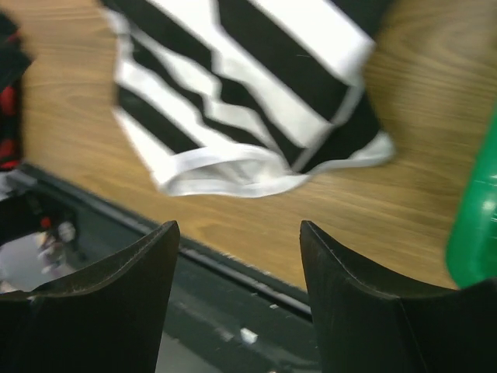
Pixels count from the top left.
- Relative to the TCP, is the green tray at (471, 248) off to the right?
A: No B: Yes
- B: Yes
